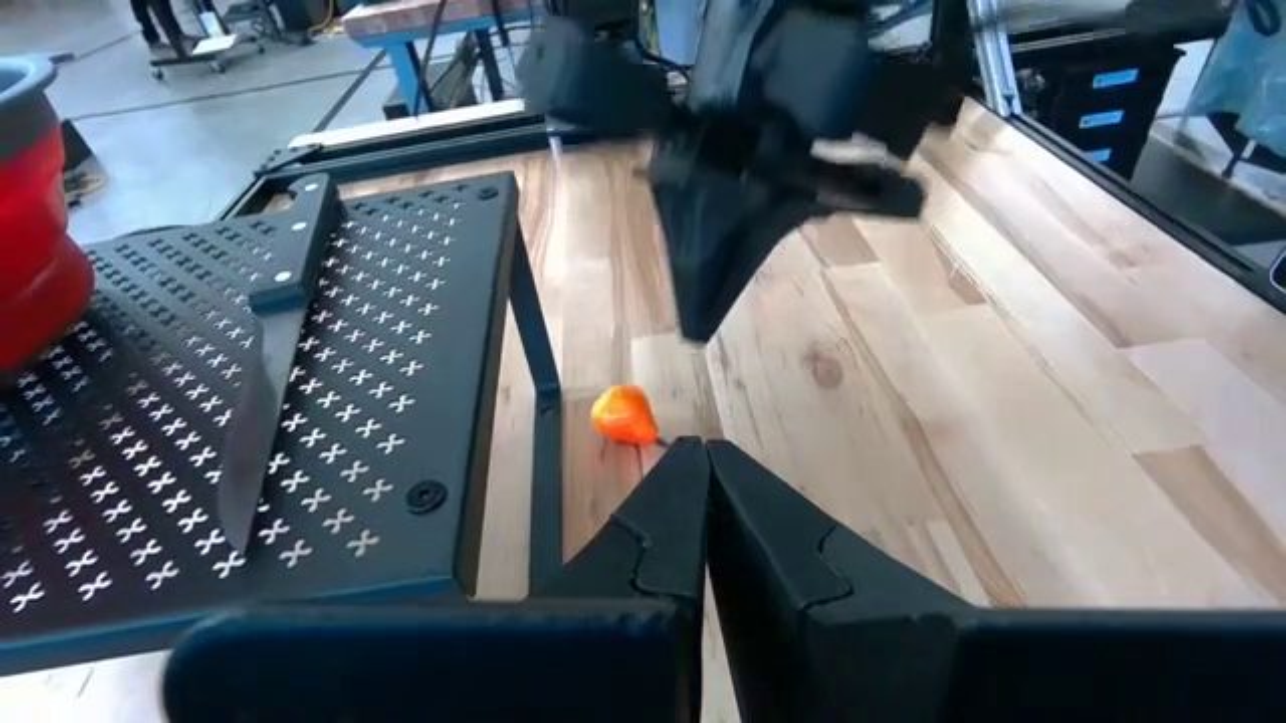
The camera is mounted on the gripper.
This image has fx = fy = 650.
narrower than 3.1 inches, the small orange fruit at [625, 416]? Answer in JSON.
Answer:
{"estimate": true}
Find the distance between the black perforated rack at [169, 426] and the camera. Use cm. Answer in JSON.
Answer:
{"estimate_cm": 18.1}
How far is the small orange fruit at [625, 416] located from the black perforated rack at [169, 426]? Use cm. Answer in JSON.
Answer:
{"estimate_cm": 19.6}
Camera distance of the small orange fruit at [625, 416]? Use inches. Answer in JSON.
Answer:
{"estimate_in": 13.1}
